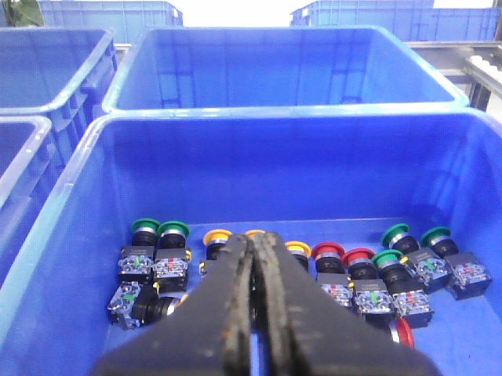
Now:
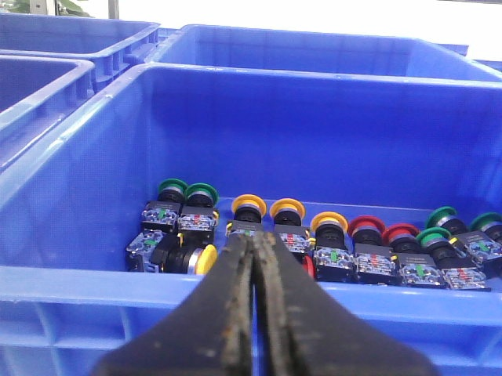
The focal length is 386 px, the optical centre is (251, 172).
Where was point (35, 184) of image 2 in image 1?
[14, 327]
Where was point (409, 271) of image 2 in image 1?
[364, 299]
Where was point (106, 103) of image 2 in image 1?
[68, 194]
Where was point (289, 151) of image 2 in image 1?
[254, 181]
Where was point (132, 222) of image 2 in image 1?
[110, 274]
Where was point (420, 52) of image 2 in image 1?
[379, 44]
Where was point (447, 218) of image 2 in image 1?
[401, 235]
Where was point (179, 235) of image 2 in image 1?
[155, 285]
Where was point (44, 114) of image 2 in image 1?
[12, 202]
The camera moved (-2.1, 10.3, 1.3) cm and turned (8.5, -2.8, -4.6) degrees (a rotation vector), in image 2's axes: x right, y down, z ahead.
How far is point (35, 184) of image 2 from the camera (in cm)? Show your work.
Same point in image 1: (14, 327)
Lens distortion: small
With the camera's turn undone = (14, 327) rotated by (-8.5, 2.8, 4.6) degrees = (10, 372)
Parallax in y = 372 - 184 = 188 px
Pixels from centre = 372 - 172 = 200 px
Depth = (focal length * move down - pixels from centre * move ahead) / parallax = (386 * 10.3 - 200 * 1.3) / 188 = (3975.8 - 260) / 188 = 3715.8 / 188 = 19.8 cm
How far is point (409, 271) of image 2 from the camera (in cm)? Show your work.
Same point in image 1: (364, 299)
Lens distortion: small
With the camera's turn undone = (364, 299) rotated by (-8.5, 2.8, 4.6) degrees = (379, 379)
Parallax in y = 379 - 271 = 108 px
Pixels from centre = 379 - 172 = 207 px
Depth = (focal length * move down - pixels from centre * move ahead) / parallax = (386 * 10.3 - 207 * 1.3) / 108 = (3975.8 - 269.1) / 108 = 3706.7 / 108 = 34.3 cm
